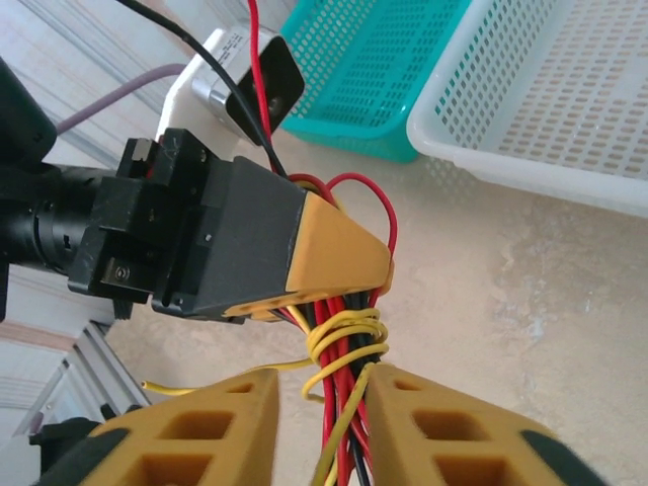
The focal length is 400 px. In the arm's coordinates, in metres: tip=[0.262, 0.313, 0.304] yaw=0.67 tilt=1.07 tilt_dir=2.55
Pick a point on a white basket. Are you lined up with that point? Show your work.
White basket: pixel (532, 101)
Going straight down, the gripper lands at: (507, 446)
Gap right in the image ~ 0.094 m
Gap up in the image ~ 0.320 m
Image right, in the arm's axes = (cos(yaw), sin(yaw)) = (cos(0.67), sin(0.67)) = (0.784, 0.621)
Image up, in the arm's axes = (-sin(yaw), cos(yaw)) = (-0.621, 0.784)
Move = gap right * image right + gap up * image up = 0.094 * (0.784, 0.621) + 0.320 * (-0.621, 0.784) = (-0.125, 0.309) m
Target = tip + move = (0.262, 0.313) + (-0.125, 0.309) = (0.137, 0.622) m
Length of the move = sqrt((-0.125)**2 + 0.309**2) = 0.333 m
Lined up (within 0.02 m)? 0.333 >= 0.02, so no
